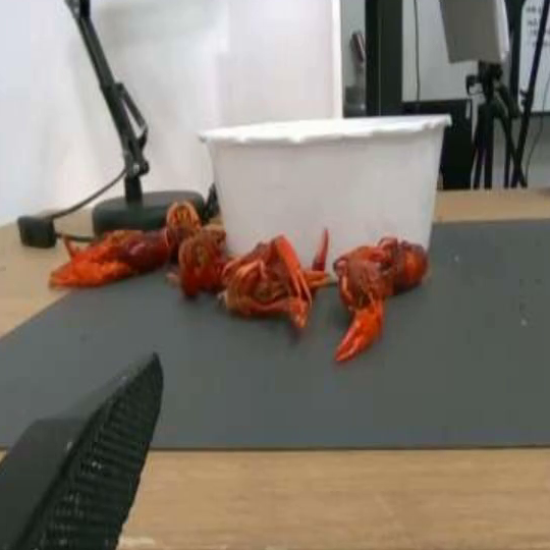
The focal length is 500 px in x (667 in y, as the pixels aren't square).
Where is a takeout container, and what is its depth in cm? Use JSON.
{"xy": [355, 177], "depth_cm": 35.9}
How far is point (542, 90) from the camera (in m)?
2.456
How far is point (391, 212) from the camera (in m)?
0.378
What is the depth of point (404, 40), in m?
2.558
